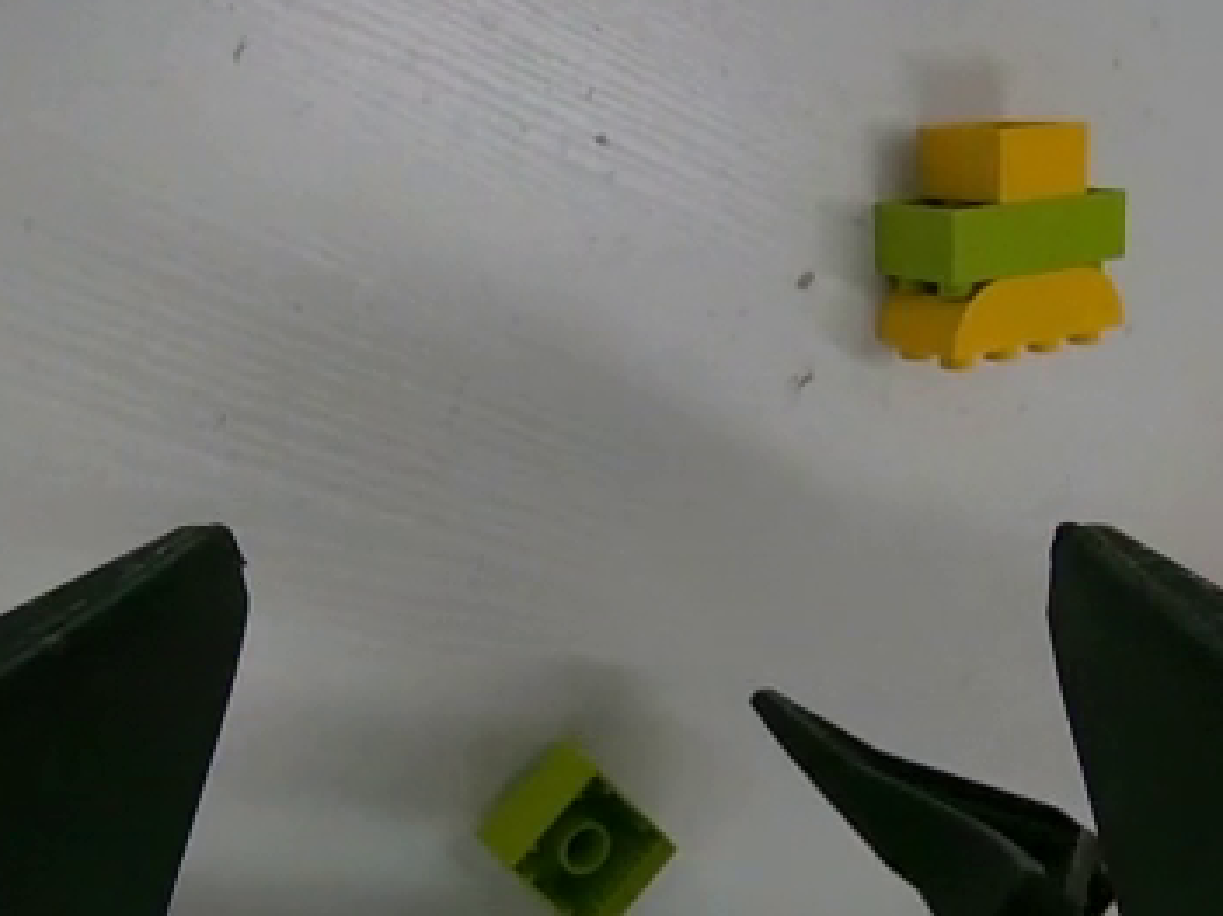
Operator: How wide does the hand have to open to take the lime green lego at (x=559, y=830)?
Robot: 0.030 meters.
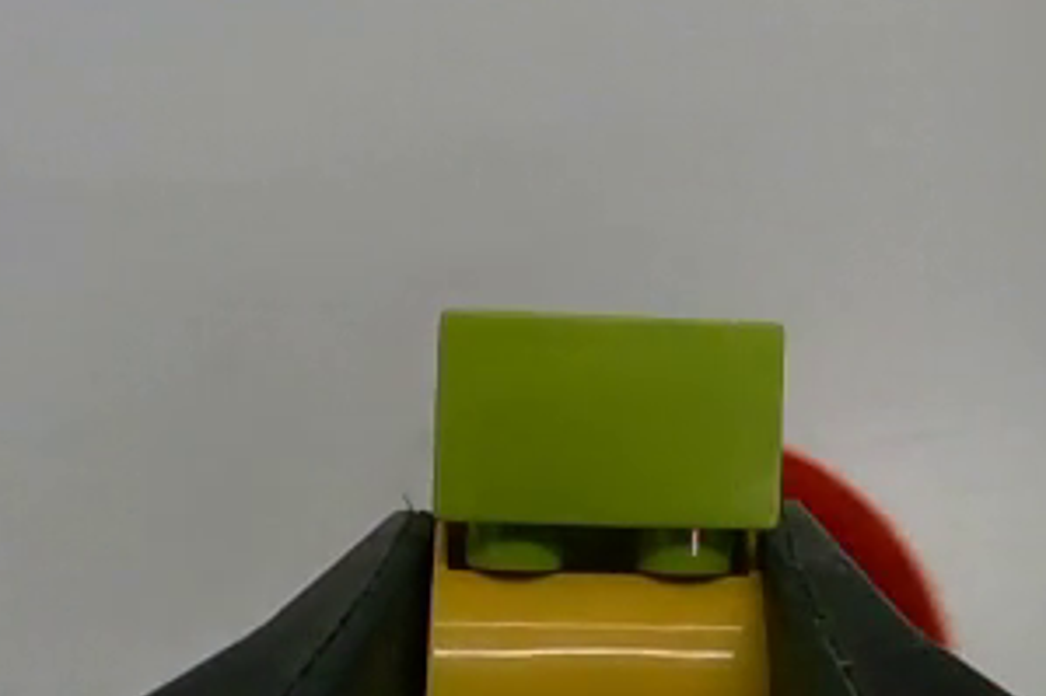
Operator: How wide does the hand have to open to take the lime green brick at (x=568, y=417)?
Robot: 0.020 meters.
